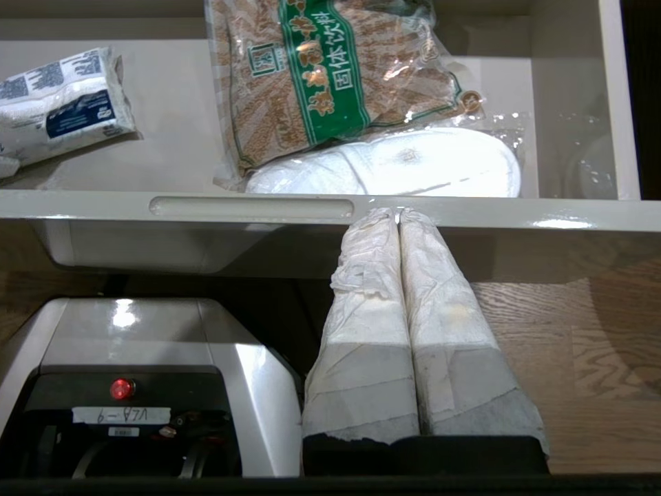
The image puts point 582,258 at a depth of 0.291 m.
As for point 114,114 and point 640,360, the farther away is point 640,360.
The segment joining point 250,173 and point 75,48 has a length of 0.255 m.
